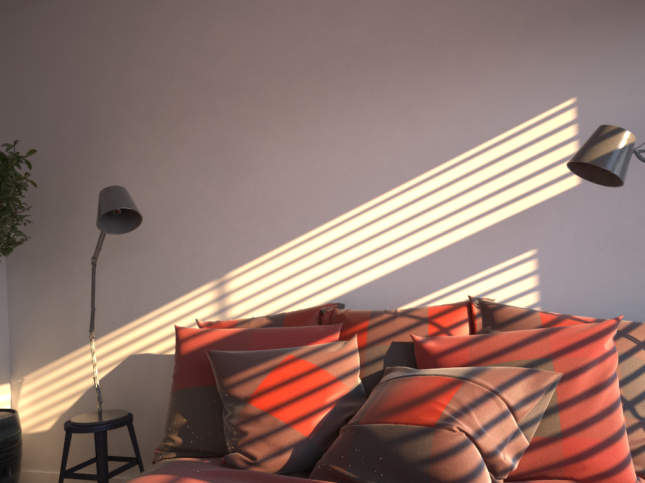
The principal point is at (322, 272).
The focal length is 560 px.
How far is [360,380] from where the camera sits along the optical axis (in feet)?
7.15

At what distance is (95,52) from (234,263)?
5.02ft

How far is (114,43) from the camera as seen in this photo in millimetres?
3196

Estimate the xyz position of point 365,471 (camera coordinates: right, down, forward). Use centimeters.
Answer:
(13, 58, 162)

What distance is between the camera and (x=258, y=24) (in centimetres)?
290

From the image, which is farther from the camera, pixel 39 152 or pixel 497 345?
pixel 39 152

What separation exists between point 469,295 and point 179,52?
204 centimetres

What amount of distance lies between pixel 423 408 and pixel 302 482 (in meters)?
0.42

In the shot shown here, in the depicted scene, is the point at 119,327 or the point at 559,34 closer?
the point at 559,34

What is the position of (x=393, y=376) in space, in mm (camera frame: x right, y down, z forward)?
(249, 363, 1941)

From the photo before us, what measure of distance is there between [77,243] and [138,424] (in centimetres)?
112

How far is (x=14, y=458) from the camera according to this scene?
2.79 metres

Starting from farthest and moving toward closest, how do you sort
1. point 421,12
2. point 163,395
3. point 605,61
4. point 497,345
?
point 163,395
point 421,12
point 605,61
point 497,345

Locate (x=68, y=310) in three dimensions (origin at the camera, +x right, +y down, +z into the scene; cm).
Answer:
(-150, 23, 331)

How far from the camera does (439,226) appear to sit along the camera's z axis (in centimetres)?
260

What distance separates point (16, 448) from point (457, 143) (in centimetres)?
264

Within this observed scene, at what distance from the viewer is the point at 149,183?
10.2ft

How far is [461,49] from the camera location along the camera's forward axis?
8.41ft

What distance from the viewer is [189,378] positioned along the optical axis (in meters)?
2.26

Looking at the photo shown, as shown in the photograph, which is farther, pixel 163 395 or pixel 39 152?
pixel 39 152

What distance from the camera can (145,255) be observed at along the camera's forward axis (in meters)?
3.13

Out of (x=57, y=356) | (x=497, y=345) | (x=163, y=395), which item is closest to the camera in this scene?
(x=497, y=345)

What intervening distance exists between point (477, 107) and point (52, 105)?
2472mm
